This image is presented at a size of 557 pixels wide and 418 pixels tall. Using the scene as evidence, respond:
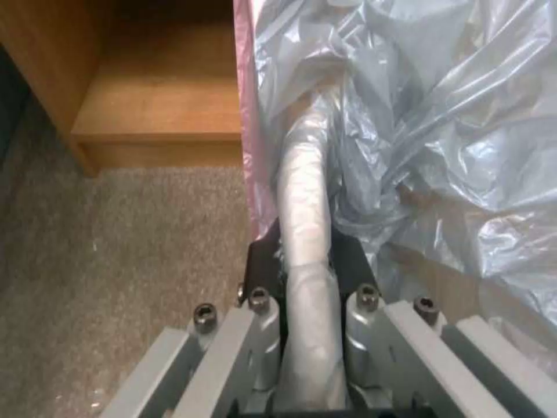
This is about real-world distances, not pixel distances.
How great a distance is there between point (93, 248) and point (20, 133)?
0.218 metres

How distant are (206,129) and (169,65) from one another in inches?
4.64

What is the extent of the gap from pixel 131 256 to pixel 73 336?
3.75 inches

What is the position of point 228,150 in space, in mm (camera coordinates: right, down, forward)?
(-75, -69, 422)

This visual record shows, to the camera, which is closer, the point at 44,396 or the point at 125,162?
the point at 44,396

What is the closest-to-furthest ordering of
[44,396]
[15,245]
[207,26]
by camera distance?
[44,396] < [15,245] < [207,26]

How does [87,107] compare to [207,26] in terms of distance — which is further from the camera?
[207,26]

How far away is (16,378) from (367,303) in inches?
16.42

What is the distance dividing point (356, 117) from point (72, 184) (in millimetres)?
453

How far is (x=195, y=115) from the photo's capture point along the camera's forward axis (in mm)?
396

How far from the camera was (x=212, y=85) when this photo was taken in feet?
1.376

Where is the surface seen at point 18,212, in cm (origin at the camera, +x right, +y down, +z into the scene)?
(-37.3, 0.0, 39.9)

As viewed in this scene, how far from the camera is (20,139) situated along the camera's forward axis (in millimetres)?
446

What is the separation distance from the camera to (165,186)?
0.431m

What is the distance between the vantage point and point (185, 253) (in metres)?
0.392

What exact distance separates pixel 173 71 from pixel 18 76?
0.267m

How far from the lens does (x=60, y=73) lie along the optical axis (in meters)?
0.353

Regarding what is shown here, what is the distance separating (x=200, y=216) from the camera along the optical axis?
1.364 ft

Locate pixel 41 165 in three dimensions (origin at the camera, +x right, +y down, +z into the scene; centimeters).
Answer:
(-36.7, -5.5, 43.0)

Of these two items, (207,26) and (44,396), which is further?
(207,26)

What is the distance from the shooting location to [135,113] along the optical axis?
0.394 meters

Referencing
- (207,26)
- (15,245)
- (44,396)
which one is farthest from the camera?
(207,26)

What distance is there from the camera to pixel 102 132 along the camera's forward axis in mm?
379
